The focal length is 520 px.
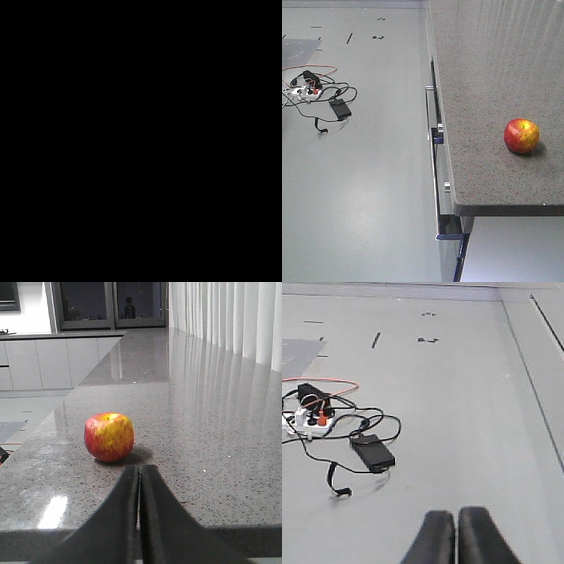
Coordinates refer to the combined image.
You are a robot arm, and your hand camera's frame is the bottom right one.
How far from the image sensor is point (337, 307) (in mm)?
3581

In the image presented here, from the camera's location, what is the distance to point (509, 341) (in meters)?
3.040

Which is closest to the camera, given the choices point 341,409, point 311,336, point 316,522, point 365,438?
point 316,522

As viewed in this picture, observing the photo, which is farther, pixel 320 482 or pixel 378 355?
pixel 378 355

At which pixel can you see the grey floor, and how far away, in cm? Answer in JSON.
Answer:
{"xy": [467, 393], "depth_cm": 239.5}

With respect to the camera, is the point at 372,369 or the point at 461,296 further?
the point at 461,296

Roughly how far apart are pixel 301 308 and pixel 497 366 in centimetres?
154.0

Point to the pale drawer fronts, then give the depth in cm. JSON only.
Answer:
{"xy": [551, 340], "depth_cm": 193.3}

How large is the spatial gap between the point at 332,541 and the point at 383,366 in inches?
51.59

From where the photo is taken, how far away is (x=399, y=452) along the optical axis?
1.932 metres

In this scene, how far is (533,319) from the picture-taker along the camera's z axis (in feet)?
7.745

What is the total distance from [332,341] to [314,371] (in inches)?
17.22

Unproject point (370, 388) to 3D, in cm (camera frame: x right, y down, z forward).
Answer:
(-24.4, -16.2, 243.3)

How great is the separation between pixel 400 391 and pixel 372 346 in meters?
0.637

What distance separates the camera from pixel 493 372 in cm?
262.2

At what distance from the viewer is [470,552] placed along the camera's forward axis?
9.7 cm

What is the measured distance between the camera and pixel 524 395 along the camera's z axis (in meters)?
2.377

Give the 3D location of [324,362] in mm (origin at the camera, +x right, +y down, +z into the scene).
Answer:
(-503, -309, 2711)

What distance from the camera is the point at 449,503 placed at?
1660 mm
